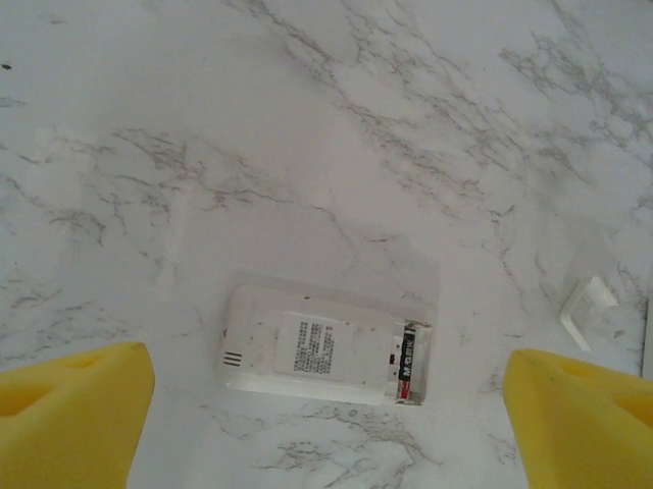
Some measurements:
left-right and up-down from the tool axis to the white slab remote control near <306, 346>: 1.2 centimeters to the left; 8.0 centimeters down
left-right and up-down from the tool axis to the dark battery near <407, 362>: 4.6 centimeters to the right; 10.7 centimeters down
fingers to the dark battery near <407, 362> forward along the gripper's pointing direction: 10.5 centimeters
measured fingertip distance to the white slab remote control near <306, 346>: 12.1 centimeters
